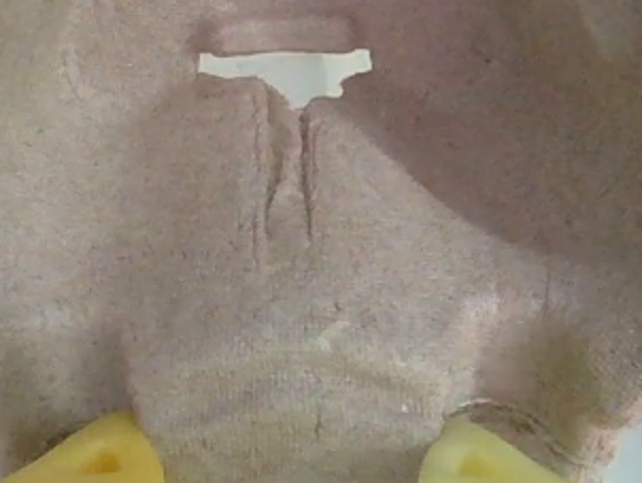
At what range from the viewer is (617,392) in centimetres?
8.4

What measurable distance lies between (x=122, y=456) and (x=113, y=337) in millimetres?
13

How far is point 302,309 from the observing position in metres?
0.08

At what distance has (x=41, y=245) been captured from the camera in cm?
8.8

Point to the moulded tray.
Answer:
(288, 90)

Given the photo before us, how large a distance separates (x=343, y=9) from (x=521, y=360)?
45 mm

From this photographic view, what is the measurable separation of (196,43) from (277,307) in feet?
0.11

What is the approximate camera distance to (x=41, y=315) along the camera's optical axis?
0.09 m

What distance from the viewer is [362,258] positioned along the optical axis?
0.09 metres

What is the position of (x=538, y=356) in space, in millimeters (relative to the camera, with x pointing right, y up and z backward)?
(23, -12, -91)

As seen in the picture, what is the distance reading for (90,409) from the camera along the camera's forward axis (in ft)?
0.30

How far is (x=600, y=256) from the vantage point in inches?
3.37

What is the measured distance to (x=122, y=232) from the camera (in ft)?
0.30

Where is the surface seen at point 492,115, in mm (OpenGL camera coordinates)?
(19, 14, -93)
